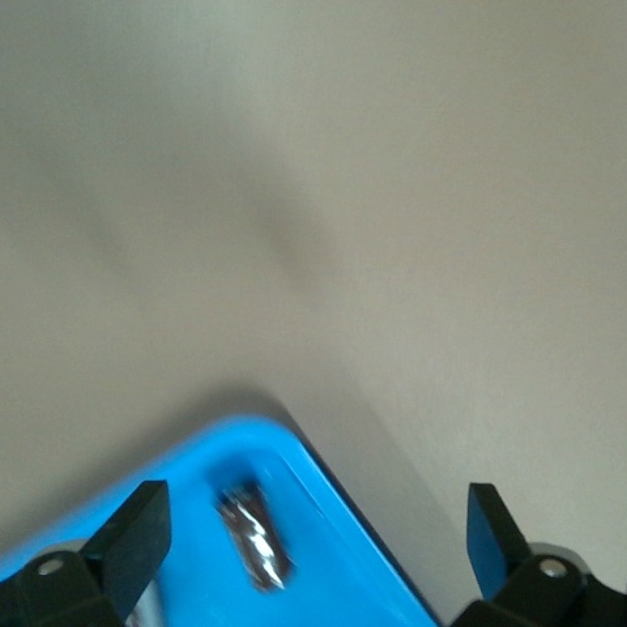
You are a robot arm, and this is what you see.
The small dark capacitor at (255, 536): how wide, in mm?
24 mm
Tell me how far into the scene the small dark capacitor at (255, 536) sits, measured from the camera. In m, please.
0.303 m
